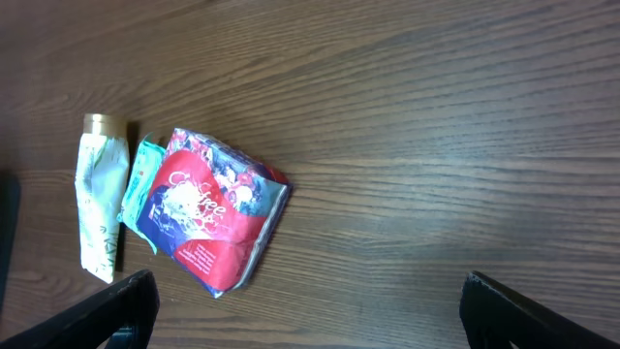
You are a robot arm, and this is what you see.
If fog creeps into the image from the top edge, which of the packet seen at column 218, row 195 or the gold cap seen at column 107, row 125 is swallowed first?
the gold cap
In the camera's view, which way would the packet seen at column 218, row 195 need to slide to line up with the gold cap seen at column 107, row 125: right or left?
left
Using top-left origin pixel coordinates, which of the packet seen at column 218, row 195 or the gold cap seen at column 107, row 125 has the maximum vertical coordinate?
the packet
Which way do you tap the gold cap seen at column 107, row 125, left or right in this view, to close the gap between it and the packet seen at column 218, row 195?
right
